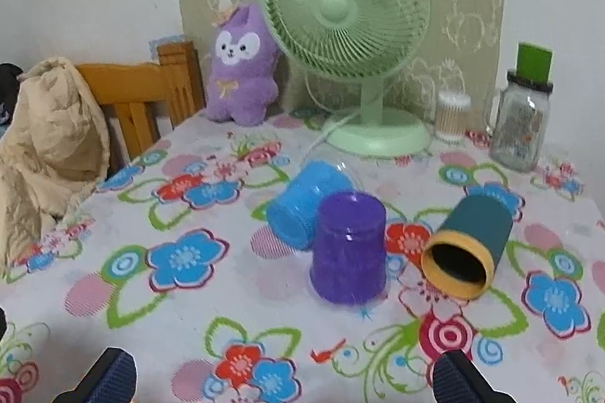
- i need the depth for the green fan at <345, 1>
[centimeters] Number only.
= 35.6
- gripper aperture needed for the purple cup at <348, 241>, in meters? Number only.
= 0.057
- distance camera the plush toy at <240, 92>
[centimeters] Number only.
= 59.5
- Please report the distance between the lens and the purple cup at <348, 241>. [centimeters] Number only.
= 27.2
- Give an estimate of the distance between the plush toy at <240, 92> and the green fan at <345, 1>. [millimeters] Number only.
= 279
